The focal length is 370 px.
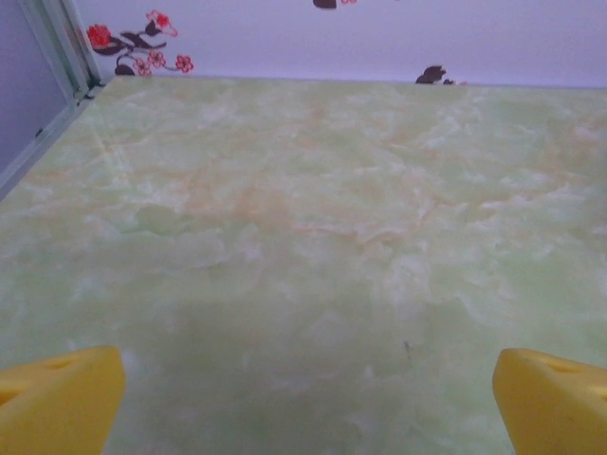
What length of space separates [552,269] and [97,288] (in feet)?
0.871

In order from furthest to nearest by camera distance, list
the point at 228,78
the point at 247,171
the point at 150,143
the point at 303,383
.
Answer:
the point at 228,78, the point at 150,143, the point at 247,171, the point at 303,383

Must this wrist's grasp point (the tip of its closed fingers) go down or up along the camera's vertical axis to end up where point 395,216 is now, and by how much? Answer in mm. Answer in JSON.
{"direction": "up", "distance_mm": 37}

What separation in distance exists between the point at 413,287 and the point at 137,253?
0.542ft

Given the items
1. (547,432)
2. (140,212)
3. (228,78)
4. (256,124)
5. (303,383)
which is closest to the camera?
(547,432)

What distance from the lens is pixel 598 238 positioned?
239 mm

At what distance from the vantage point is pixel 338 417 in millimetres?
163

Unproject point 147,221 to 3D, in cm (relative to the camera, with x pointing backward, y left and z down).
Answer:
(-24.6, 10.3, -0.4)

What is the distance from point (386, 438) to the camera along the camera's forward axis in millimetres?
157

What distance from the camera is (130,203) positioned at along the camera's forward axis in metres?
0.257

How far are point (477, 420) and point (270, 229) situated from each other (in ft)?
0.495

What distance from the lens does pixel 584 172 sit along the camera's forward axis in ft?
0.941

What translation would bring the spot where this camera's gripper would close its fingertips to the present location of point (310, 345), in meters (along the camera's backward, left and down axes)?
(-0.091, -0.002, 0.029)

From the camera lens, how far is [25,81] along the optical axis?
1.196 feet

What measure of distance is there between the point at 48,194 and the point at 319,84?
0.263m

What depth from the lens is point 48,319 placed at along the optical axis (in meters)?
0.195

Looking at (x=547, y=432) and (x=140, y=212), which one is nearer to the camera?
(x=547, y=432)

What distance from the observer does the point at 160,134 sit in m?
0.319

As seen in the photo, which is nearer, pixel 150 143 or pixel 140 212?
pixel 140 212

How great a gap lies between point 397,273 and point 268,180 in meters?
0.117

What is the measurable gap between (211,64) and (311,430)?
397 millimetres

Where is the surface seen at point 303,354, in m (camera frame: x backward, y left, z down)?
(-0.183, 0.000, 0.062)

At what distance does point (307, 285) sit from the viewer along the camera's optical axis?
0.694ft

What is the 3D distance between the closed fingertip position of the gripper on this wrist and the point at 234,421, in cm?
9.2

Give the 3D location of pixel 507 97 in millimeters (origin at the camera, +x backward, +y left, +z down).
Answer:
(-372, -206, -131)

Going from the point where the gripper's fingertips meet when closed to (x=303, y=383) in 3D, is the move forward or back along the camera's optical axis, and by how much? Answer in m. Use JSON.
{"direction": "forward", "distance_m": 0.078}

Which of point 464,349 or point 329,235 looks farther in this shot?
point 329,235
